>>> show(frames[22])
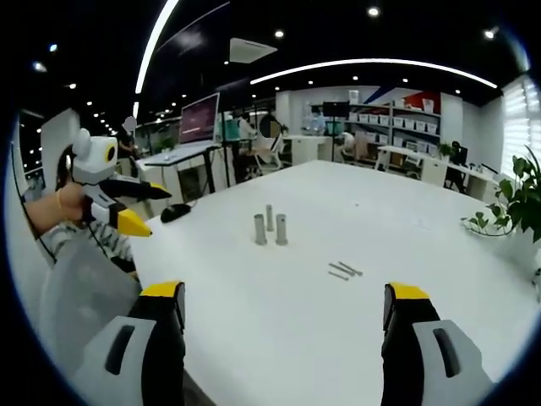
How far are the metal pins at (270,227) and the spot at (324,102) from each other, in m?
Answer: 4.11 m.
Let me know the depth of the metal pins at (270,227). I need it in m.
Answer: 0.42 m.
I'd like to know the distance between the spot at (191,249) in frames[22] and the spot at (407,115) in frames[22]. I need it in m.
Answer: 5.70 m.
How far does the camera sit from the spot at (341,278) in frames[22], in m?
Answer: 0.28 m.
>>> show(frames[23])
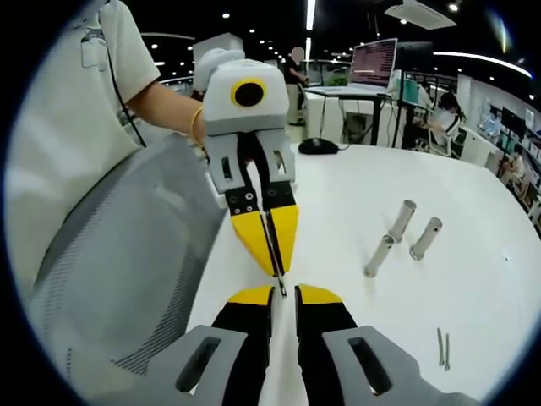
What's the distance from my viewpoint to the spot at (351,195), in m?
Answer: 0.31 m.
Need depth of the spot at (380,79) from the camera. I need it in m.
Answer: 0.45 m.
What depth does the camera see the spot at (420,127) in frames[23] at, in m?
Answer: 1.51 m.
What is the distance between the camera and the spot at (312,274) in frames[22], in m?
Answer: 0.29 m.
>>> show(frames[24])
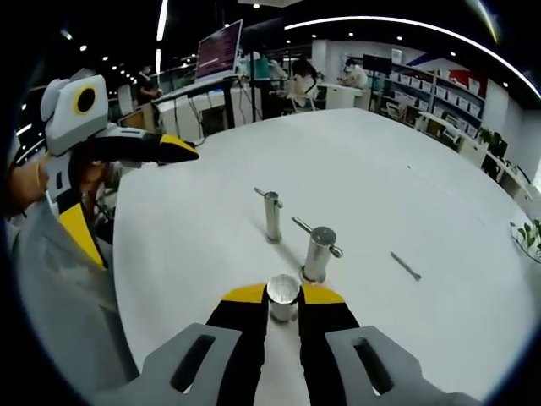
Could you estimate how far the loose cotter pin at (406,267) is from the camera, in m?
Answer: 0.16 m.
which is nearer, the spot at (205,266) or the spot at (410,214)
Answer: The spot at (205,266).
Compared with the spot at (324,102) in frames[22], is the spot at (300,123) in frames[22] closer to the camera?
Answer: No.
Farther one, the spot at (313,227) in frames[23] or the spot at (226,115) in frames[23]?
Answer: The spot at (313,227) in frames[23].
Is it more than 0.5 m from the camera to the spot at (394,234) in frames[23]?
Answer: No.
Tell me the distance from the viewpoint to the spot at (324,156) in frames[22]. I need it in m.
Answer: 4.01 m.
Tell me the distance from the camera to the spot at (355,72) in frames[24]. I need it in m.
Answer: 3.11 m.
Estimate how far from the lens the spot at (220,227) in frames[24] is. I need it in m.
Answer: 0.22 m.
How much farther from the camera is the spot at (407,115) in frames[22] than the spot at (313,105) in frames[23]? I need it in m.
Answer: 1.86 m.
